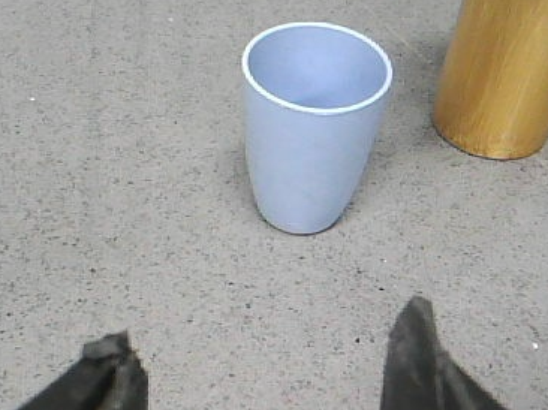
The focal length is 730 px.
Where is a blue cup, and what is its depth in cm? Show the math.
Pixel: (316, 77)
Edges: (317, 23), (317, 231)
Size in pixels = 231 − 23 = 208 px
Physical size ≈ 11.8 cm
Depth = focal length × physical size / size in pixels = 730 × 11.8 / 208 = 41.4 cm
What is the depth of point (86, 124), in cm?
49.7
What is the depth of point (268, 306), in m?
0.404
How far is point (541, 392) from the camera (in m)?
0.378
